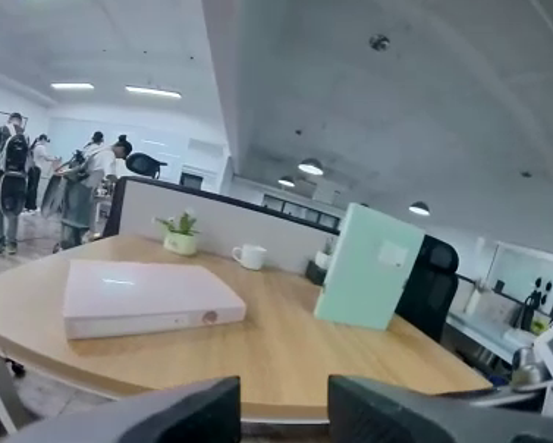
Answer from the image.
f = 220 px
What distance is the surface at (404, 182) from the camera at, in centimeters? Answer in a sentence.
The z-distance from the camera to the surface at (404, 182) is 543.7 cm.
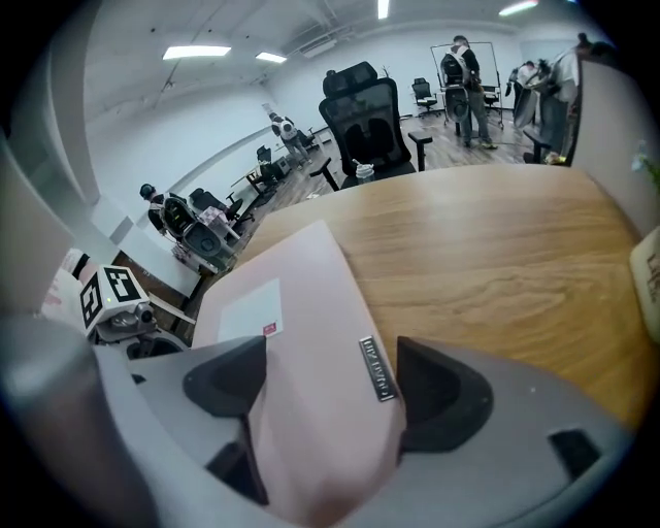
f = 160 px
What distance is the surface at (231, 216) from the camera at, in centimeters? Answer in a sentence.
The z-distance from the camera to the surface at (231, 216) is 251.2 cm.
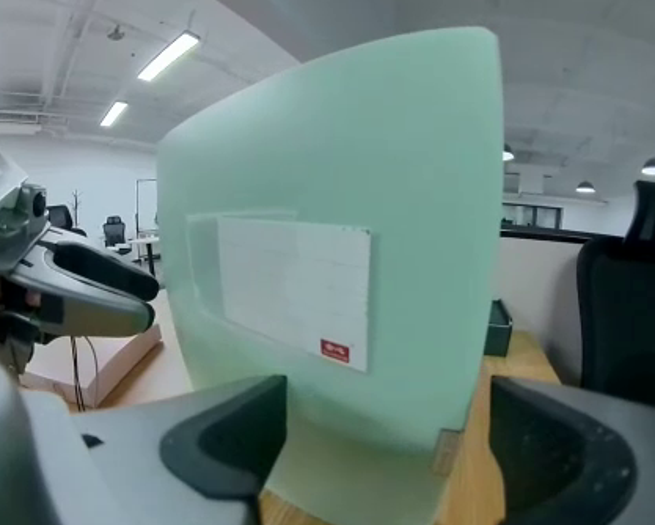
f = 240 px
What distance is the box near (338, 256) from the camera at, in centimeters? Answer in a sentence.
The z-distance from the camera to the box near (338, 256) is 7.4 cm.
